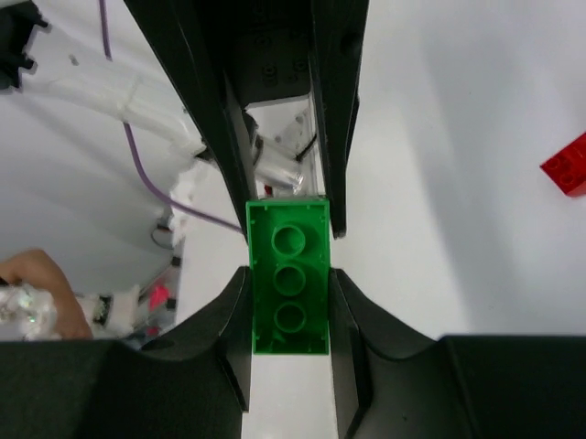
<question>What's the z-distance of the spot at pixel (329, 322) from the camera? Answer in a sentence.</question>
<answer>Seen from the camera, the spot at pixel (329, 322) lies at a depth of 14.4 centimetres.</answer>
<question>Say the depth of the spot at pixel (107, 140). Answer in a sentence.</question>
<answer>The spot at pixel (107, 140) is at a depth of 100.6 centimetres.</answer>
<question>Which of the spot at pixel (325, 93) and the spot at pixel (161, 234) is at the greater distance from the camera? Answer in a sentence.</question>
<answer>Between the spot at pixel (325, 93) and the spot at pixel (161, 234), the object deeper in the scene is the spot at pixel (161, 234).</answer>
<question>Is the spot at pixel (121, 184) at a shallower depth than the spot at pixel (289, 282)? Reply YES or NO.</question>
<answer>NO</answer>
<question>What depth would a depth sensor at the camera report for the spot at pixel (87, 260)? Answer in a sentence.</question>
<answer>From the viewpoint of this photo, the spot at pixel (87, 260) is 159.2 centimetres away.</answer>
